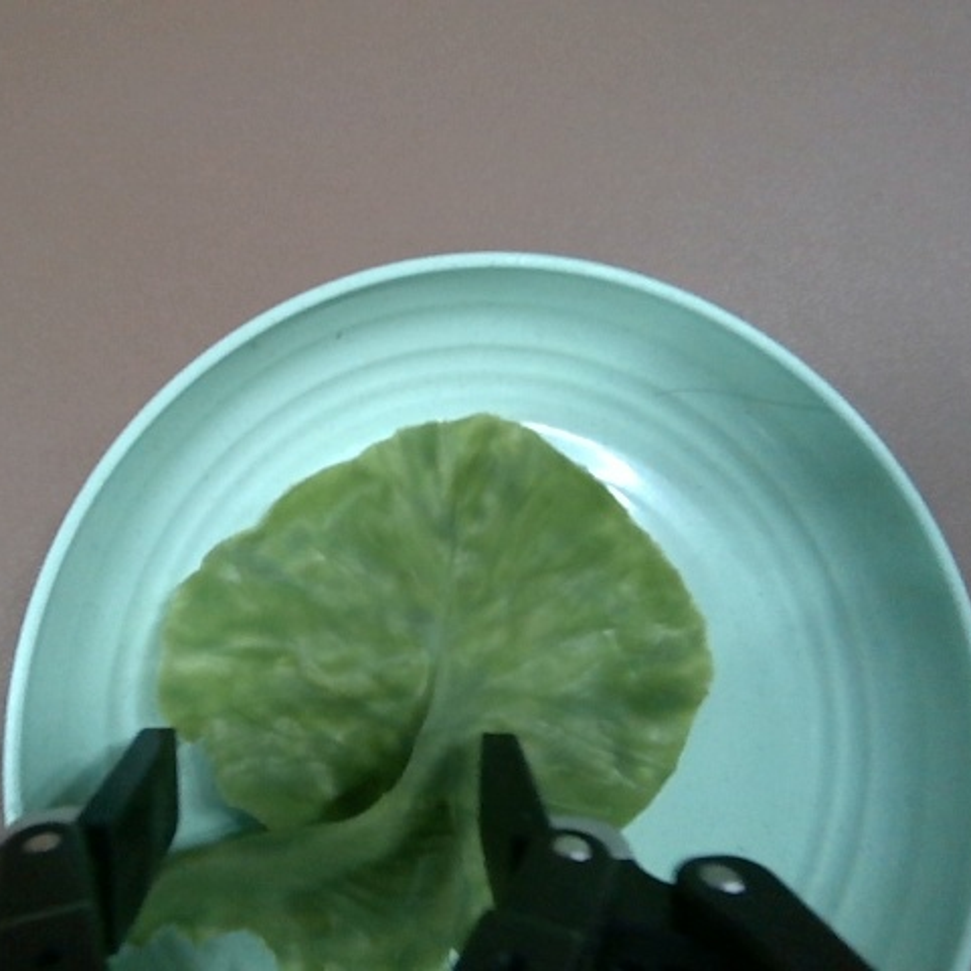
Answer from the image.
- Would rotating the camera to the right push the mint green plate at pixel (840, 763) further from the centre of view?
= no
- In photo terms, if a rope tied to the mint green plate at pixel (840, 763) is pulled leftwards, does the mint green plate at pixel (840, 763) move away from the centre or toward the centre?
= toward the centre
